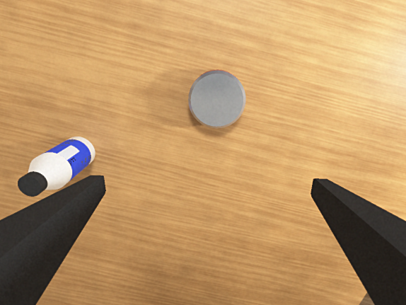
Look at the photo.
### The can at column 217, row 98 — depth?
36.0 cm.

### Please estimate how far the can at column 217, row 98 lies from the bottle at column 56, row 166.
24.2 cm.

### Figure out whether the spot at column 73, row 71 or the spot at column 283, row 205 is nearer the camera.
The spot at column 73, row 71.

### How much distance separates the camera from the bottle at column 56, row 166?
34.7 cm.

